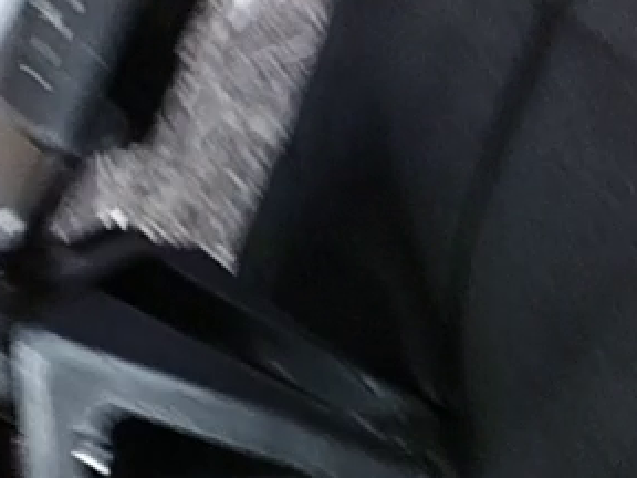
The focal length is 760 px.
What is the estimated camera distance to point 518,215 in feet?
0.48

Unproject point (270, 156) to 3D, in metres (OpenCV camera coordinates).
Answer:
(-0.014, -0.024, 0.222)

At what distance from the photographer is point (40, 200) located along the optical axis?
15.4 cm

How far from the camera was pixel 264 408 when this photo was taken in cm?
12.8

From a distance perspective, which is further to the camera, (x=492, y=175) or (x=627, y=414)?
(x=492, y=175)

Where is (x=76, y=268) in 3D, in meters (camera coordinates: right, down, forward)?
(-0.050, 0.005, 0.151)

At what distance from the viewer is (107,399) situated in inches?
4.85

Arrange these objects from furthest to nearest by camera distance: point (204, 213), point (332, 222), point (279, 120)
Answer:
1. point (204, 213)
2. point (279, 120)
3. point (332, 222)

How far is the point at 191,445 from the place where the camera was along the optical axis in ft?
0.47

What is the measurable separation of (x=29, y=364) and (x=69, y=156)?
3.9 centimetres

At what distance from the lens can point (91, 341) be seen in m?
0.12

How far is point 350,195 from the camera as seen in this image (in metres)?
0.19

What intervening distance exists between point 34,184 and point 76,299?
0.111ft

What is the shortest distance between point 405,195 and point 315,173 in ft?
0.12

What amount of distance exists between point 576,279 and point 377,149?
0.07 m

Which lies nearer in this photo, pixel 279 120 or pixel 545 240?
pixel 545 240

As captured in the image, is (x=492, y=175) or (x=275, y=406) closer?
(x=275, y=406)

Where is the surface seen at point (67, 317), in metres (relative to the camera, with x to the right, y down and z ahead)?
(-0.044, 0.013, 0.126)

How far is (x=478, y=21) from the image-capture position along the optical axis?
0.16 meters

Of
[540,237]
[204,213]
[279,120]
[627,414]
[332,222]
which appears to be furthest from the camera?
[204,213]

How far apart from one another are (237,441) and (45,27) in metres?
0.08

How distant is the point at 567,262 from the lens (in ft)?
0.45
